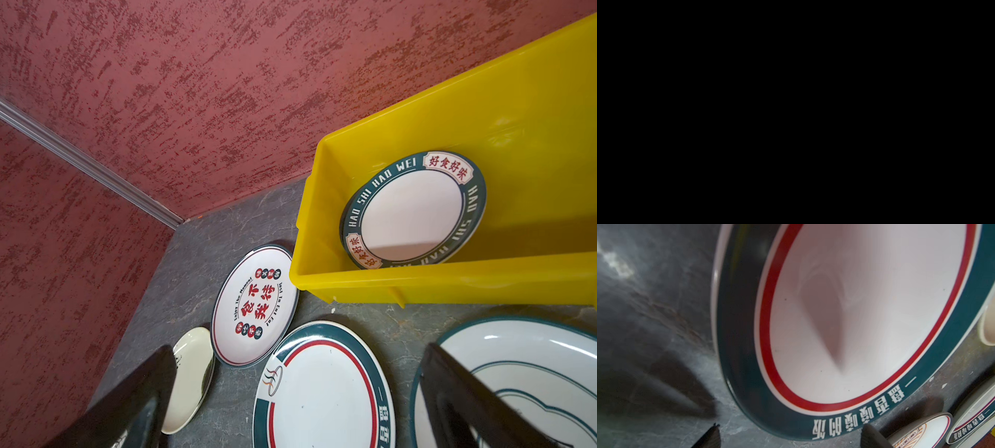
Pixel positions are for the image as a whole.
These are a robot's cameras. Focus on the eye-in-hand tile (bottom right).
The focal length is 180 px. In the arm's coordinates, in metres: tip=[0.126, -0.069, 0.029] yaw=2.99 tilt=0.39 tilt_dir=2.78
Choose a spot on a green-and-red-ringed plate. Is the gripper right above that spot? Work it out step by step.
Green-and-red-ringed plate: pixel (867, 287)
Where the gripper would land: (783, 421)
Gap right in the picture ≈ 0.052 m
Gap up in the picture ≈ 0.064 m
Picture right, in the arm's axes = (cos(yaw), sin(yaw)) = (cos(2.99), sin(2.99)) = (-0.989, 0.151)
Picture up, in the arm's axes = (-sin(yaw), cos(yaw)) = (-0.151, -0.989)
Move = gap right * picture right + gap up * picture up = 0.052 * (-0.989, 0.151) + 0.064 * (-0.151, -0.989) = (-0.061, -0.055) m
Goal = tip + move = (0.126, -0.069) + (-0.061, -0.055) = (0.065, -0.124) m
Length of the move = sqrt((-0.061)^2 + (-0.055)^2) = 0.082 m
Lined up (within 0.02 m)? 0.082 >= 0.02, so no
